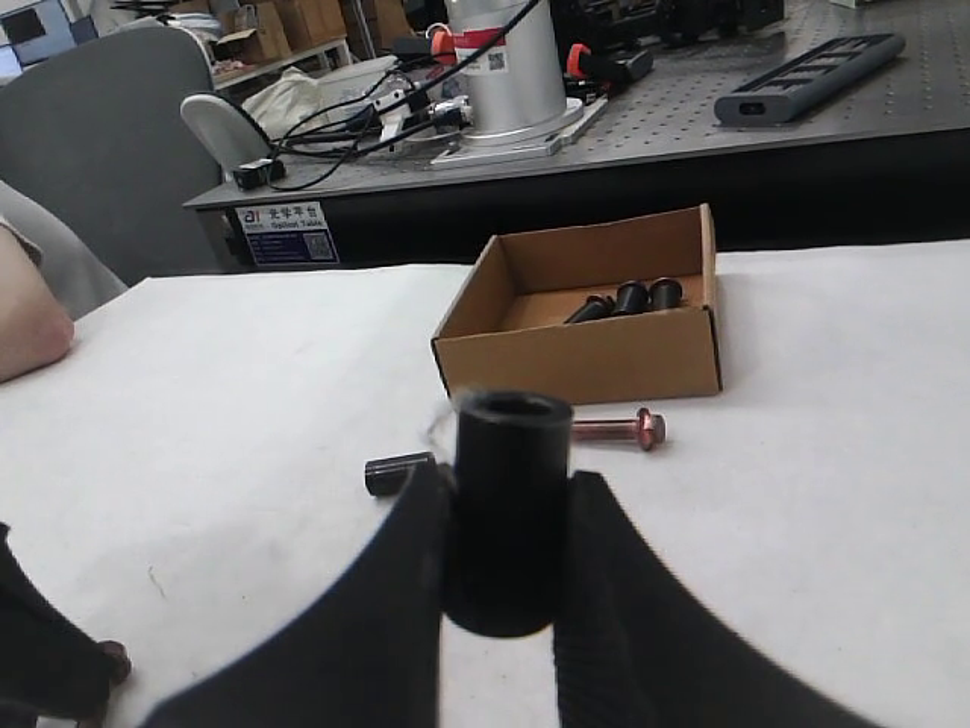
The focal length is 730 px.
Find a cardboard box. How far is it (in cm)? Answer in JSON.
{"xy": [253, 38], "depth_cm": 260.5}
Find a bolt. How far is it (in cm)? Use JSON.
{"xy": [644, 431], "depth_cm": 33.8}
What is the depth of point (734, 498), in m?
0.30
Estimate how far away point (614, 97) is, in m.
0.75
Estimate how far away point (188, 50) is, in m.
1.03
